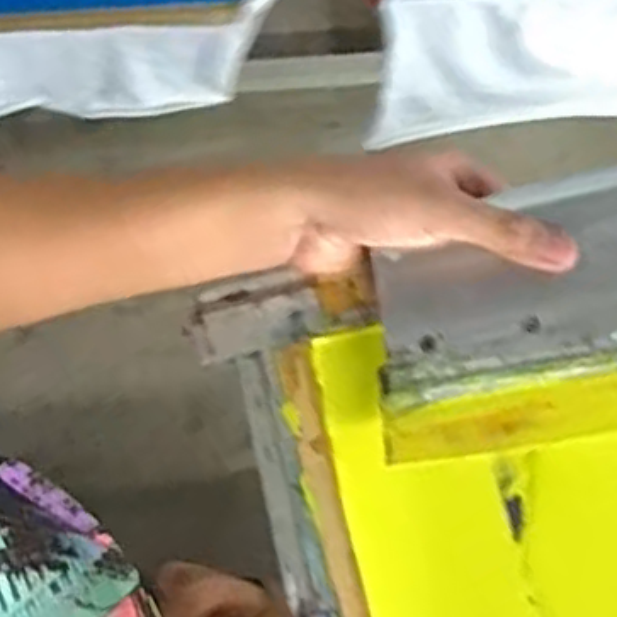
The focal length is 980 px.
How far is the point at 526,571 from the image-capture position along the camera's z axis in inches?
19.91

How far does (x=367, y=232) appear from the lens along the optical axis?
46.4 cm

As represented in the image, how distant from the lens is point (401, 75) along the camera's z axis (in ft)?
3.078

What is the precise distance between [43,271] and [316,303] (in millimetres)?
142

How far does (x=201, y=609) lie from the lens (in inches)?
54.61

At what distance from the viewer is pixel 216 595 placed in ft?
4.578

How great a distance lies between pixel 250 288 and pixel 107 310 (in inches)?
45.86

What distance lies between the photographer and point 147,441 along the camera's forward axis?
1559 mm

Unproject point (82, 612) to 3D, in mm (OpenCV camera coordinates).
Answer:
(-104, 140, 450)

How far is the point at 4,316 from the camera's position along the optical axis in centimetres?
48.1

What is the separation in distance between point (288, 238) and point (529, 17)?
1.513 ft

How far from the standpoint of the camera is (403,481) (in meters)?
0.503

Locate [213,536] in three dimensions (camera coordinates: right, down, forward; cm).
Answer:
(-14.3, 34.0, 147.3)

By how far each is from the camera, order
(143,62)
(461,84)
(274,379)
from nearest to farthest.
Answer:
(274,379) → (143,62) → (461,84)

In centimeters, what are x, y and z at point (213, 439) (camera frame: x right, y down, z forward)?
(-14.9, 20.3, 152.5)

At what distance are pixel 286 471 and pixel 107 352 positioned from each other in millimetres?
1153

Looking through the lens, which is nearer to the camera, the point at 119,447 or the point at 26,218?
the point at 26,218

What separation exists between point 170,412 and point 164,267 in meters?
1.115

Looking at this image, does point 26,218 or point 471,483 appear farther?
point 471,483

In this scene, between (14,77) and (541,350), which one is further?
(14,77)

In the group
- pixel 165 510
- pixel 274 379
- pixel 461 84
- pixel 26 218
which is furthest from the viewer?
pixel 165 510

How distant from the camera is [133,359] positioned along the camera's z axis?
1.594 m

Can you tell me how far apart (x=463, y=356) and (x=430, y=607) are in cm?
13.0
